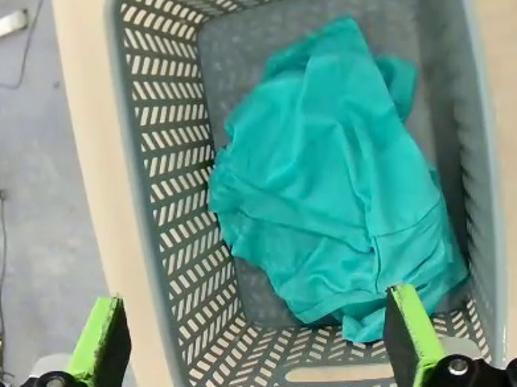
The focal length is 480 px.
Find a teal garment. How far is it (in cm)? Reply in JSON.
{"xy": [328, 200], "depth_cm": 33.6}
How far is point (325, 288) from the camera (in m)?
0.353
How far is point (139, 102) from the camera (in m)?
0.318
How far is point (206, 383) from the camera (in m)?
0.322
